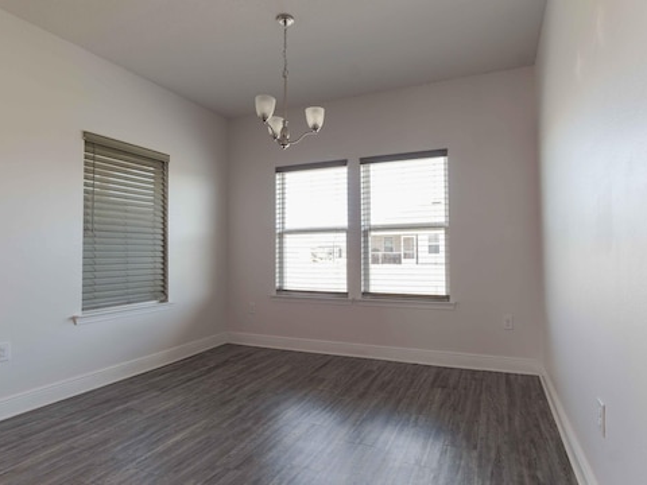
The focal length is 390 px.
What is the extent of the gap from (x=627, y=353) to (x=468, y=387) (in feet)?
6.88

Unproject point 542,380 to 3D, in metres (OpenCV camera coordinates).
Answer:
(1.85, 1.17, 3.22)

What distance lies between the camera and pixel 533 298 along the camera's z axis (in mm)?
3464

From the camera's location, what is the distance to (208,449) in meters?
2.25

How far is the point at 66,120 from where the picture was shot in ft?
10.3

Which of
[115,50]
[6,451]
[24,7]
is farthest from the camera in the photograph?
[115,50]

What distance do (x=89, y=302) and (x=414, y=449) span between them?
282 centimetres

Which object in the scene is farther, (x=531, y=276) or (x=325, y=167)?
(x=325, y=167)

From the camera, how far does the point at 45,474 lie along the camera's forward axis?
2020 millimetres

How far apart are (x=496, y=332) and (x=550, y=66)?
227 cm

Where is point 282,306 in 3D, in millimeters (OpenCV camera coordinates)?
(-477, 749, 4531)

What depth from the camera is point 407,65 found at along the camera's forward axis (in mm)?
3496

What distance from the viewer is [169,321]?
4055 millimetres

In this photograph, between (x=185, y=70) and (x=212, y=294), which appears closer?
(x=185, y=70)

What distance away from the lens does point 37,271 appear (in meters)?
2.92

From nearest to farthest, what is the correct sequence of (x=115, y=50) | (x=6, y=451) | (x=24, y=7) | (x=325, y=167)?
(x=6, y=451)
(x=24, y=7)
(x=115, y=50)
(x=325, y=167)

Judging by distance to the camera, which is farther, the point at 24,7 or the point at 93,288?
the point at 93,288

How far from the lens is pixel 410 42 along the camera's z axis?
3.12 metres

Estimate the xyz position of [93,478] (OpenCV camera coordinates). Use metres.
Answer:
(-1.16, 1.20, 1.98)

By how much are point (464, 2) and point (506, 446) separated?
9.38 ft

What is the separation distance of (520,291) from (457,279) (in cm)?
56

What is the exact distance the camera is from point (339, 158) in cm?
424

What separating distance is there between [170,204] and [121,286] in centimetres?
97
